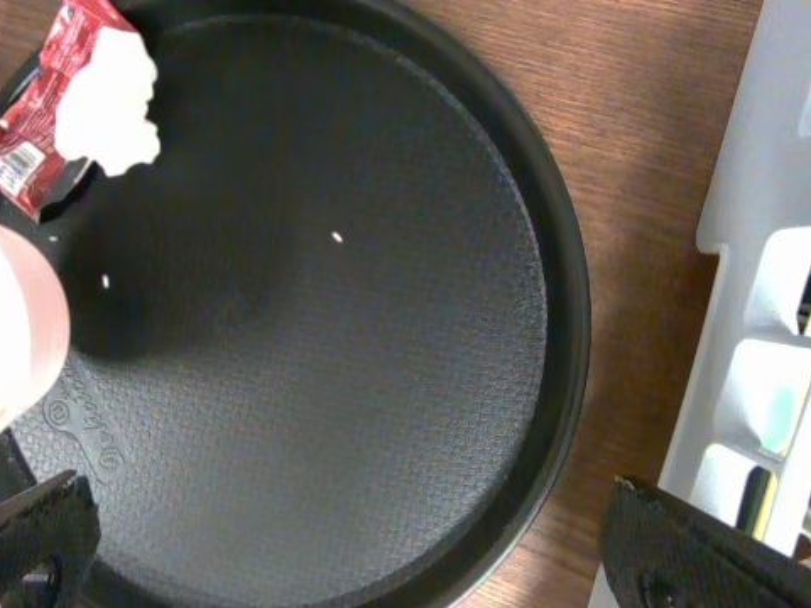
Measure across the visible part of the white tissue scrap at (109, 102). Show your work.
Actual span ≈ 4.2 cm
Edges: (61, 102), (147, 102)
Apparent span = 147 − 61 = 86 px
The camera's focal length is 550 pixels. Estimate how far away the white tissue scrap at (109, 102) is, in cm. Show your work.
Distance = focal length × actual span / apparent span = 550 × 4.2 / 86 = 26.9 cm
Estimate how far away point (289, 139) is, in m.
0.29
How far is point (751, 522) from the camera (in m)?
0.20
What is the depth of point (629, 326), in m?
0.26
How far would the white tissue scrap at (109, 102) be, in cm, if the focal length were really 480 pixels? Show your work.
Distance = focal length × actual span / apparent span = 480 × 4.2 / 86 = 23.4 cm
